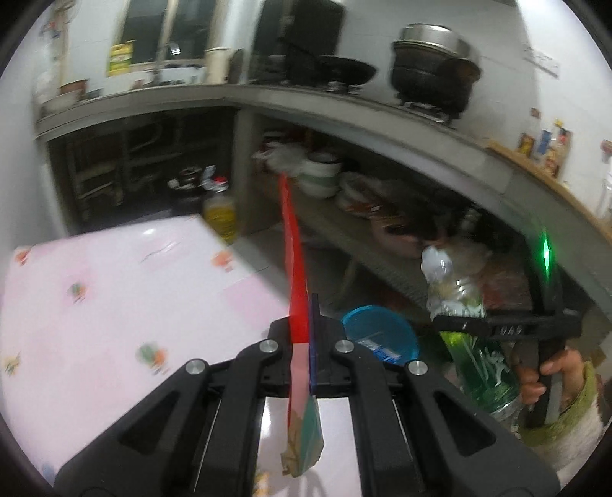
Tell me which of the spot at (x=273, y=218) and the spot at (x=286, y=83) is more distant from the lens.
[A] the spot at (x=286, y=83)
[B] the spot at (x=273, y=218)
B
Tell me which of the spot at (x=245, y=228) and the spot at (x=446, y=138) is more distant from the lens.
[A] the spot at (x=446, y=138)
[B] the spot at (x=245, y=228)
B
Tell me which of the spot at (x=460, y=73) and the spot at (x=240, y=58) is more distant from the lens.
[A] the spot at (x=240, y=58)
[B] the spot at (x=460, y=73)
A
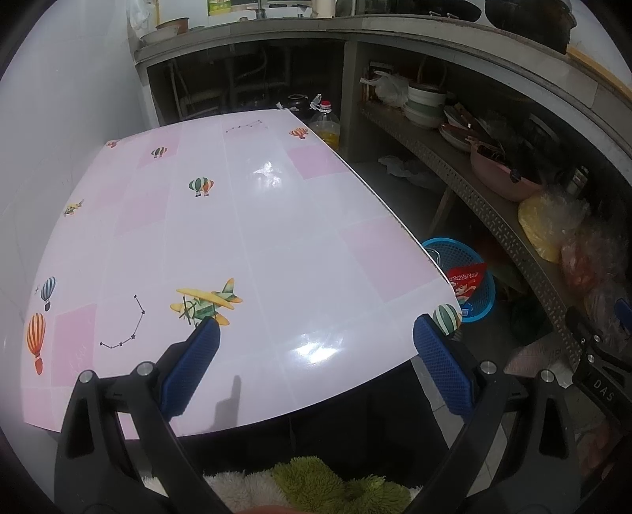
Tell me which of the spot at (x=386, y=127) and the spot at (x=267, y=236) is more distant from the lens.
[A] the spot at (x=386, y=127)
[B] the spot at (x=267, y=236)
A
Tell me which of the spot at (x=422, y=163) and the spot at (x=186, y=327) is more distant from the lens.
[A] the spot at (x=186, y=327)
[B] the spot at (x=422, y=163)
B
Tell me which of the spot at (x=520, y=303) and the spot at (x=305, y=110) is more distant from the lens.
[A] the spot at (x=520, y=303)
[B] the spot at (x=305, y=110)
B
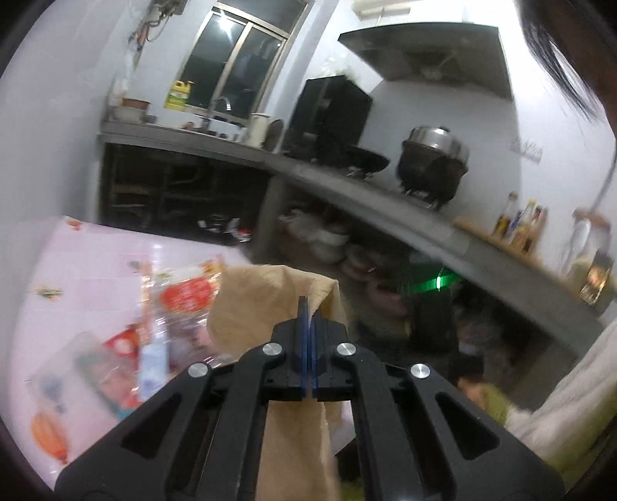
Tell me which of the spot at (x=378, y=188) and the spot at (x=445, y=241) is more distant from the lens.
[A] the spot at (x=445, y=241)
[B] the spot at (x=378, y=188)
B
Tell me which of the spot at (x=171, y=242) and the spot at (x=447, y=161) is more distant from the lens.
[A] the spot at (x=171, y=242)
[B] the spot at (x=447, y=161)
B
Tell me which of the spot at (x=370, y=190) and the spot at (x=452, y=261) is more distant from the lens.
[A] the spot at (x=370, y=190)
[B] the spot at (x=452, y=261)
A
